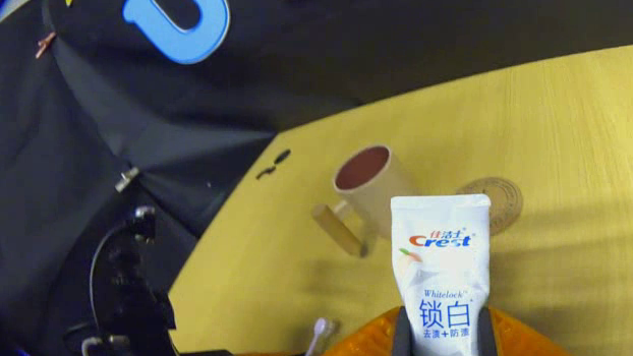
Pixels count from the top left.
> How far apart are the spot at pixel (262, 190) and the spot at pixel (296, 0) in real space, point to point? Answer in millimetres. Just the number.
464
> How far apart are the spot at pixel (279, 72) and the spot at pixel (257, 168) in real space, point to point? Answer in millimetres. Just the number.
321
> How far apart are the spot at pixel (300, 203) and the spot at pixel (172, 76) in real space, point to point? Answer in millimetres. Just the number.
549
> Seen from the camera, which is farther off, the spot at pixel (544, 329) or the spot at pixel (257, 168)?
spot at pixel (257, 168)
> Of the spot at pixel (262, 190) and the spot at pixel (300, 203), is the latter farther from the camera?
no
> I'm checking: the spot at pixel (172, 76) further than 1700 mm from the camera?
no
